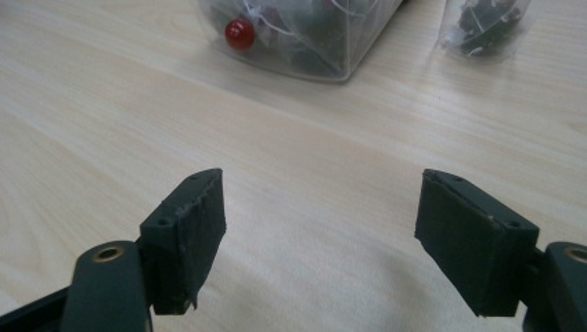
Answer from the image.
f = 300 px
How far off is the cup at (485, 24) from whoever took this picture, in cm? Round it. ~18 centimetres
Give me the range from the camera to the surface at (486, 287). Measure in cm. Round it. ~7 centimetres
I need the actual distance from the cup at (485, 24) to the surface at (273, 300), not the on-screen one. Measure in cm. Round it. ~19 centimetres
